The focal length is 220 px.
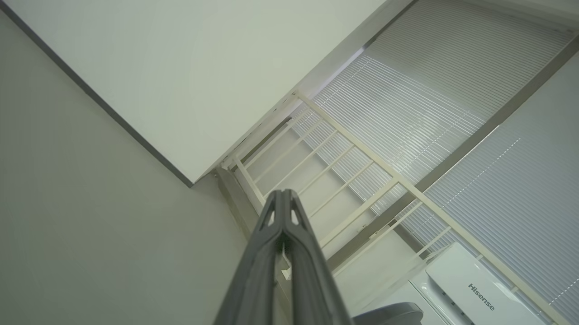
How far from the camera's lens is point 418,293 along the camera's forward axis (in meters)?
0.426
